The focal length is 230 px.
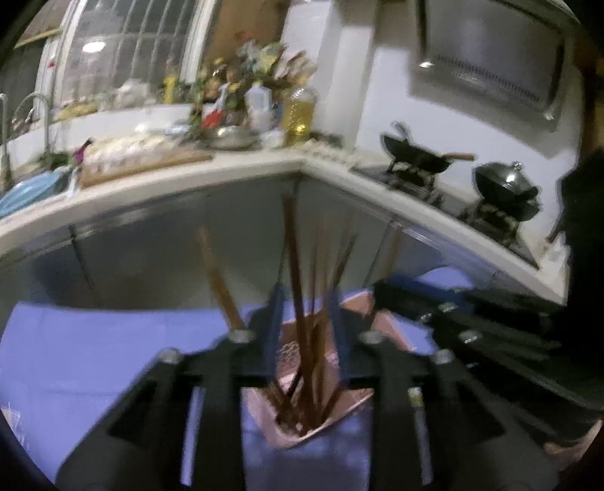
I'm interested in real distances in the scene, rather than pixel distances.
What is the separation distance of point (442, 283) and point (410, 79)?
1.008m

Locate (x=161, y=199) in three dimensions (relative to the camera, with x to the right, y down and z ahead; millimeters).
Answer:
(-335, -92, 458)

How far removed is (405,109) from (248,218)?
3.061 feet

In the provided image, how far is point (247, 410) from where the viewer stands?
204mm

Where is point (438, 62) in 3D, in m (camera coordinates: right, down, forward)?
(0.571, -0.759, 0.659)

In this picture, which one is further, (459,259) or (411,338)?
(459,259)

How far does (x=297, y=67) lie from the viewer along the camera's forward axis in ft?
3.070

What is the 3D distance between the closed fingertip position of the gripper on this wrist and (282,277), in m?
0.941

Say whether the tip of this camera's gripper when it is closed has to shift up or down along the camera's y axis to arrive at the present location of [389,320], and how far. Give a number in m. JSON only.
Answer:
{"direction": "down", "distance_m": 0.056}

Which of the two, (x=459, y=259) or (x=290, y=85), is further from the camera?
(x=290, y=85)

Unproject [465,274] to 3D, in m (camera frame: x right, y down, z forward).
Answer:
(0.468, 0.103, 0.564)

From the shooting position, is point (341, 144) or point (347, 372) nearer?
point (347, 372)

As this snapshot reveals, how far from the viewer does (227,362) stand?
0.065 meters

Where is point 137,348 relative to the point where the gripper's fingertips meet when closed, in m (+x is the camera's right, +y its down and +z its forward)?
(-0.224, 0.110, 0.092)

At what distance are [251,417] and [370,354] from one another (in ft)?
0.716

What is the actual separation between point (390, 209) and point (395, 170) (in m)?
0.316

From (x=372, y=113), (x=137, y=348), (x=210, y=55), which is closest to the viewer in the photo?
(x=137, y=348)

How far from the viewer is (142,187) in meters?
0.405

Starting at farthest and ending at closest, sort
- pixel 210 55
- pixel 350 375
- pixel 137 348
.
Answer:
pixel 210 55 > pixel 137 348 > pixel 350 375

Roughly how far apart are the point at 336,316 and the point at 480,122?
118.5 cm

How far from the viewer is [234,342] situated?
76 mm

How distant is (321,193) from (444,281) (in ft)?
1.644

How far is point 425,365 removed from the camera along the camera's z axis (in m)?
0.065

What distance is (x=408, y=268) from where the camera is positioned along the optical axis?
0.682 m

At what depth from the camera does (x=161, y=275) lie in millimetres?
539

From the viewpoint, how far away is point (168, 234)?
51.1cm

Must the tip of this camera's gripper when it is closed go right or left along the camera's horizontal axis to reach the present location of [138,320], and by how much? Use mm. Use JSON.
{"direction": "left", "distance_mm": 245}
